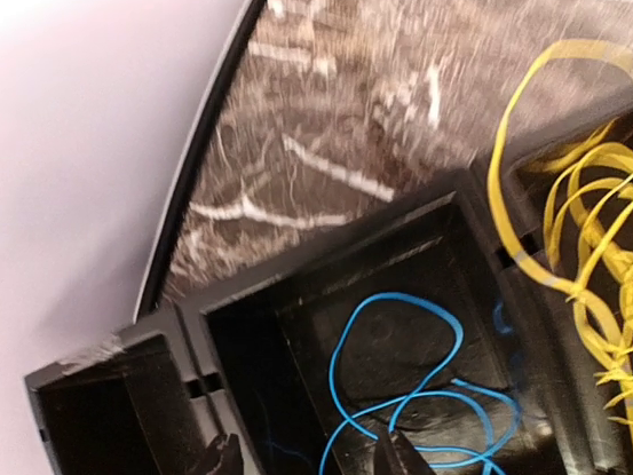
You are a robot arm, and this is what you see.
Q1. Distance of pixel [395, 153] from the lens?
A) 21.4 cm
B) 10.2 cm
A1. A)

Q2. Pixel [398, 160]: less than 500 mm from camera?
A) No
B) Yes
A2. B)

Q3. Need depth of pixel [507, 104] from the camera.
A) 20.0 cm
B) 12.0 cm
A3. A)

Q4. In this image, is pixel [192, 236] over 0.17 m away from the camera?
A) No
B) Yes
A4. B)

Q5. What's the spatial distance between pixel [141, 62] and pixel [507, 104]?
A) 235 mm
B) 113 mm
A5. A)

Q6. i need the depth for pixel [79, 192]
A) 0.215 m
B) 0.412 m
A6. A)

